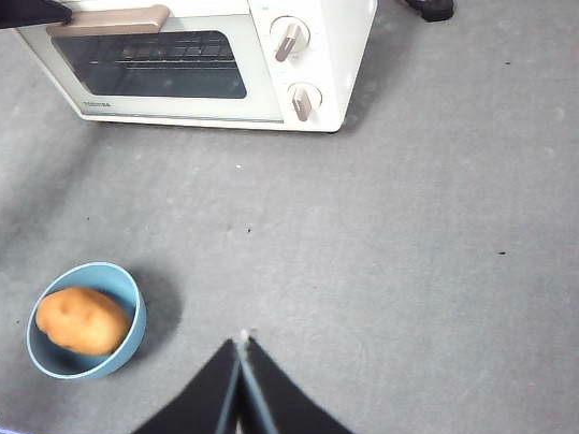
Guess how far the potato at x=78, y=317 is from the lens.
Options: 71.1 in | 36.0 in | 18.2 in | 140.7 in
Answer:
18.2 in
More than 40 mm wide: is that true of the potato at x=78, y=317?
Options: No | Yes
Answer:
Yes
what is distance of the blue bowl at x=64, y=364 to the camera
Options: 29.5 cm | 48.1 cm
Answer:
48.1 cm
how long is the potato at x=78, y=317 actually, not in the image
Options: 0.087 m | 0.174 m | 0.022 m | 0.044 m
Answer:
0.087 m
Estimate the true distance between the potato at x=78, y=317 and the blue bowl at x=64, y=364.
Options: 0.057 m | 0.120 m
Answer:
0.057 m
